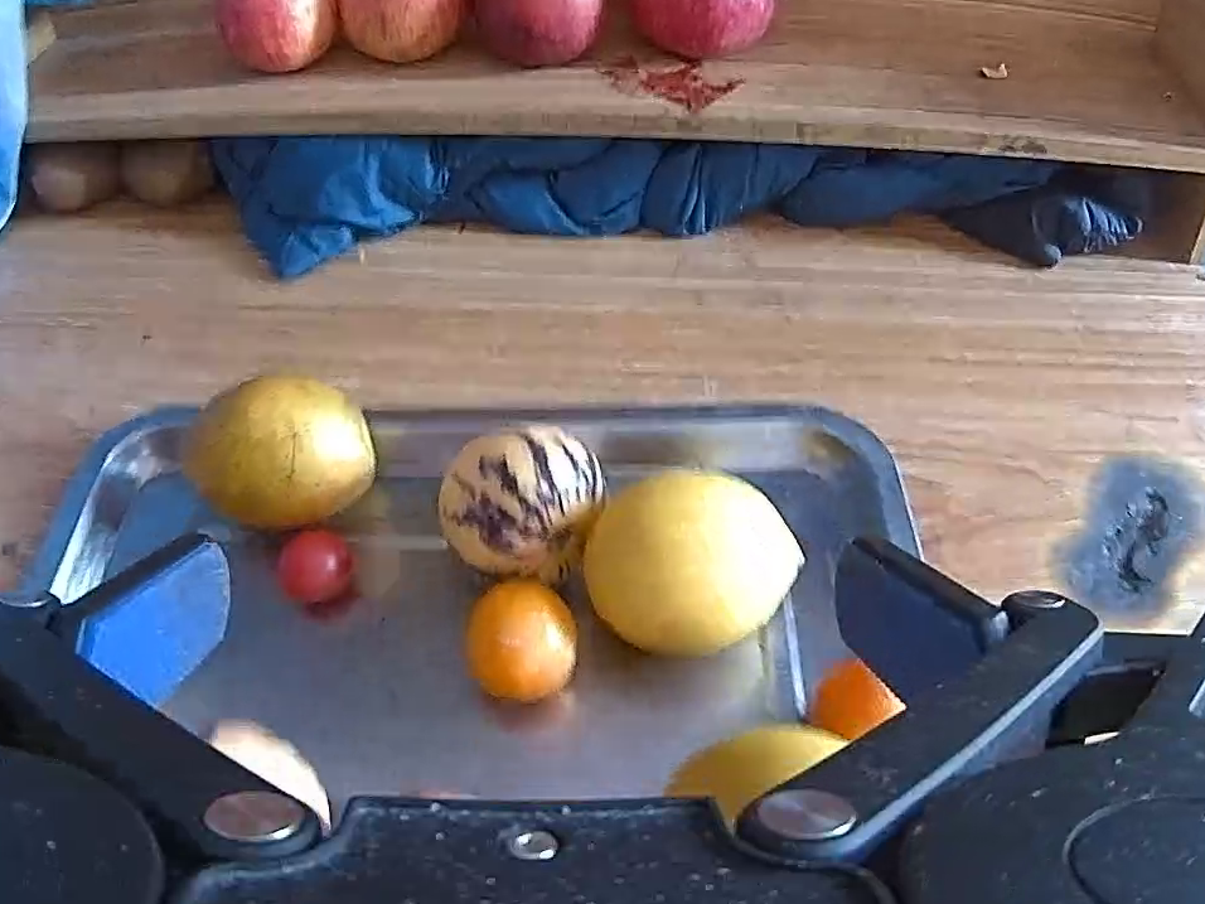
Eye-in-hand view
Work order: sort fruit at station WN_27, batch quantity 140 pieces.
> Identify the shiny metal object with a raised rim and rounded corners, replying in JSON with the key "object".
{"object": "metal tray"}
> Does a 70 mm opening suffice to grasp the striped melon near 522,502 across its width?
yes
> Edge to edge, how wide is the lemon near 686,561 in millimeters? Use a full sentence.
The span of the lemon near 686,561 from edge to edge is 61 mm.
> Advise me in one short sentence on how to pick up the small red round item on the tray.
Grip it gently from both sides with light force, as it is small and could be squashed or roll away.
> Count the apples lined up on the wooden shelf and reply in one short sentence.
There are four apples visible on the shelf.
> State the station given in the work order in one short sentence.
The station is WN_27.
